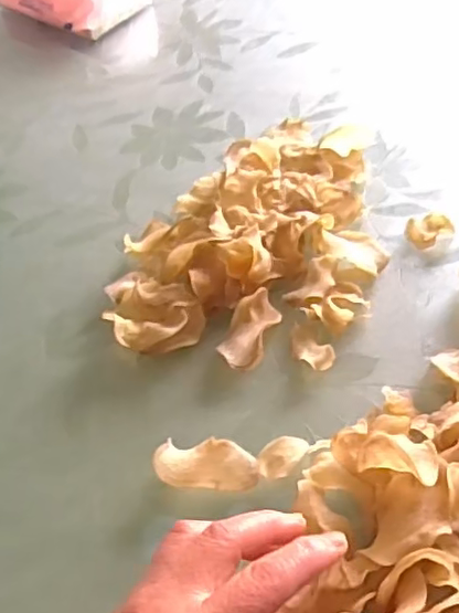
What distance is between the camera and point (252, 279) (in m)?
0.43

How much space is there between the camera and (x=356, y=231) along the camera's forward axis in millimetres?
469

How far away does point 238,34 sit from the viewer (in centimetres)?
65.7

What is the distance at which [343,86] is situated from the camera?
0.59 metres

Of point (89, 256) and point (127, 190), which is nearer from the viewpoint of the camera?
point (89, 256)

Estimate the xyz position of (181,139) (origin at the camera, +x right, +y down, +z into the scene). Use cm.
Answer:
(-3.9, -13.7, 56.5)

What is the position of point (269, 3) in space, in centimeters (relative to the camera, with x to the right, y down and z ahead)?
(4.1, -30.4, 69.6)

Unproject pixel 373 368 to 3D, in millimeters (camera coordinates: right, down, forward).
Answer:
(86, 37, 397)

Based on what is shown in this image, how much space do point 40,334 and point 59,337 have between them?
0.01 m

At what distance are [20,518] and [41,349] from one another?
11.0 cm

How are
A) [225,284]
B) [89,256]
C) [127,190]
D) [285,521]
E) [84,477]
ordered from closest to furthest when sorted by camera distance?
[285,521] < [84,477] < [225,284] < [89,256] < [127,190]

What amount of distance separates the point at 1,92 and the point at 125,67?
0.374ft

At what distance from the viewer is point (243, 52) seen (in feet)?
2.10

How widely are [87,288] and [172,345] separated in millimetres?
82

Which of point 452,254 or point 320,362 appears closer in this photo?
point 320,362

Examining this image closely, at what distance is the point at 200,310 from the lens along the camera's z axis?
0.42m

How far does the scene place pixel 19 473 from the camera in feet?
1.24

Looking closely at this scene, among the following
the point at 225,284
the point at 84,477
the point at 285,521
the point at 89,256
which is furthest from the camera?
the point at 89,256

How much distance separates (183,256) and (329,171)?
135mm

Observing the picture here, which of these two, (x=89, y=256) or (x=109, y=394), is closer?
(x=109, y=394)

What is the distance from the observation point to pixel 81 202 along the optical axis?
1.726 ft

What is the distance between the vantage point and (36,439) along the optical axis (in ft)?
1.28

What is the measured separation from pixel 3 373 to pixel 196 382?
0.12 meters
